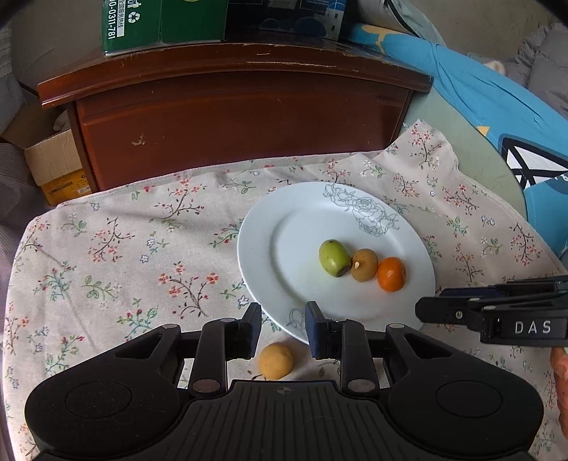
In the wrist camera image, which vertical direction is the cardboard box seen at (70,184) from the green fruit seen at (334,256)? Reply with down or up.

Up

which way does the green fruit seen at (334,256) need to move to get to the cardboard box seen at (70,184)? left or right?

Left

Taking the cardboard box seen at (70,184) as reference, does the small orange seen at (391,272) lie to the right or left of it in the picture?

Right

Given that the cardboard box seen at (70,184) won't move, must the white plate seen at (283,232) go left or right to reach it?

Left

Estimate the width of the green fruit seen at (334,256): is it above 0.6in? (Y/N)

Y

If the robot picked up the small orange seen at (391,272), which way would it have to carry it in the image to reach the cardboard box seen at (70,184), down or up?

Up

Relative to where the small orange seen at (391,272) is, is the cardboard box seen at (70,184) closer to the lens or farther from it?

Farther

